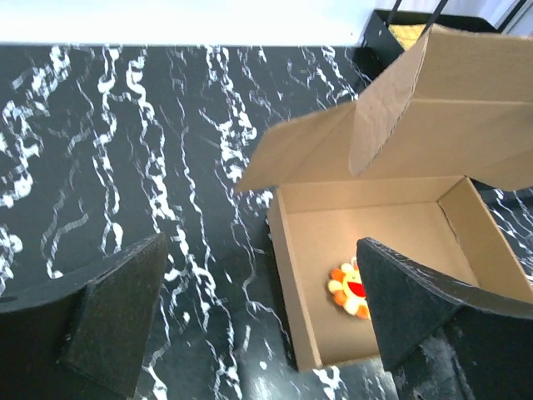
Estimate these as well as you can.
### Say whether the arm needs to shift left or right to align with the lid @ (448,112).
right

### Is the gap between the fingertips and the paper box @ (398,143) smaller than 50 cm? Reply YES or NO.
YES

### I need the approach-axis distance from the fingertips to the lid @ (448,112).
around 4.6 in

